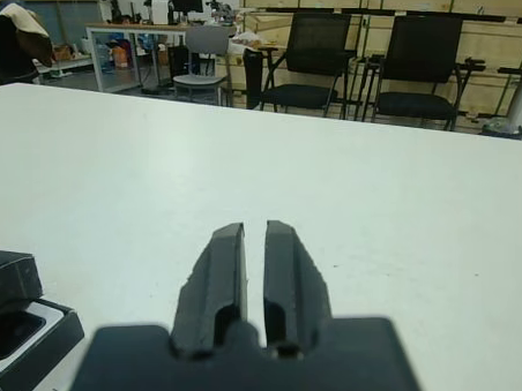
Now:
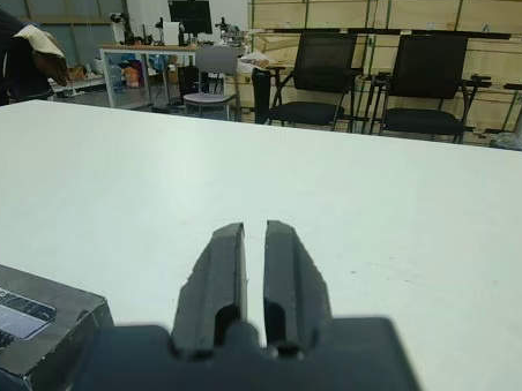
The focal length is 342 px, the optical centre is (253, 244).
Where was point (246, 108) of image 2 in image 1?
[238, 91]
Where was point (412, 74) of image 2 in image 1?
[406, 57]
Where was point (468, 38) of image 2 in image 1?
[462, 20]
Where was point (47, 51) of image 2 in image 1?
[32, 30]
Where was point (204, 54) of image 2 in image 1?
[195, 34]
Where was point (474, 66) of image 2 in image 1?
[468, 49]
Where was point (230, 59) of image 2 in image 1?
[221, 39]
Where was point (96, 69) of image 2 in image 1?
[83, 49]
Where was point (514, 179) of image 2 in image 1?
[504, 167]
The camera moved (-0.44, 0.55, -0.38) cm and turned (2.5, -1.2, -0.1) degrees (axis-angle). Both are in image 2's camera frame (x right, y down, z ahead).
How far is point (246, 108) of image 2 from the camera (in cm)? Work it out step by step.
Match in image 1: (238, 91)
Lens distortion: small
With the camera's turn undone = (238, 91) rotated by (-2.5, 1.2, 0.1) degrees = (246, 109)
Parallax in y = 109 - 108 = 1 px, too small to triangulate
Depth ≈ 319.6 cm
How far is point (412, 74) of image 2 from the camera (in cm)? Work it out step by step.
Match in image 1: (406, 57)
Lens distortion: small
With the camera's turn undone = (406, 57) rotated by (-2.5, 1.2, 0.1) degrees = (411, 75)
Parallax in x = 411 - 412 = -1 px, too small to triangulate
Depth ≈ 256.3 cm
